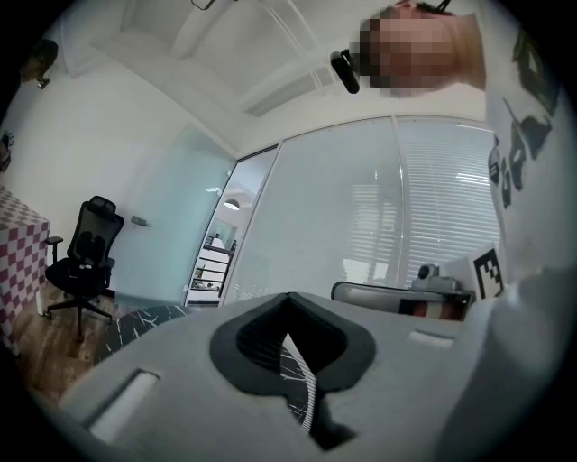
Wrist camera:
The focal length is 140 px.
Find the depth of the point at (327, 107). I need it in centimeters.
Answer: The camera is separated from the point at (327, 107) by 119.1 cm.
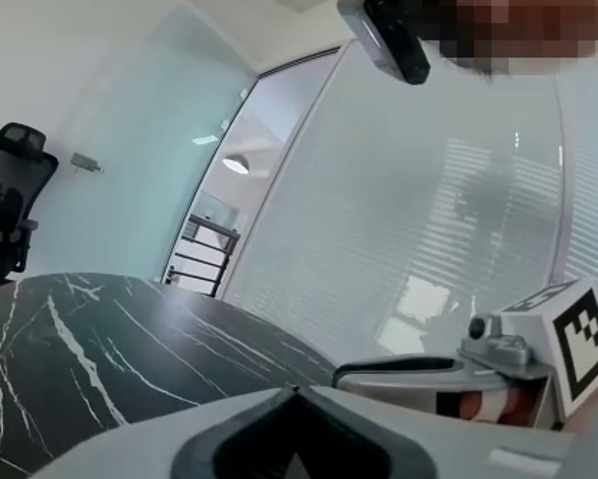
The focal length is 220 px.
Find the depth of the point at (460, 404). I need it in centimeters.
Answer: The camera is separated from the point at (460, 404) by 8.9 cm.
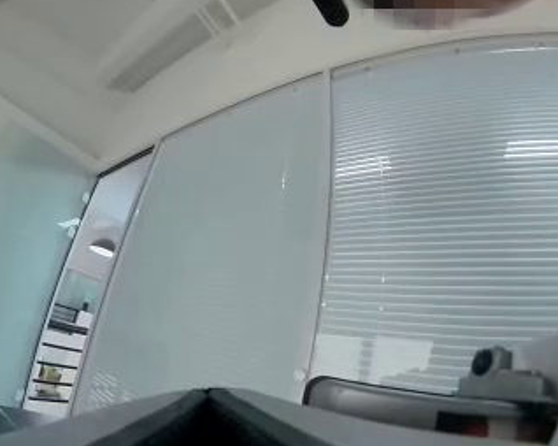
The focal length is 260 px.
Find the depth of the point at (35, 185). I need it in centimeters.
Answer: The camera is separated from the point at (35, 185) by 155.3 cm.
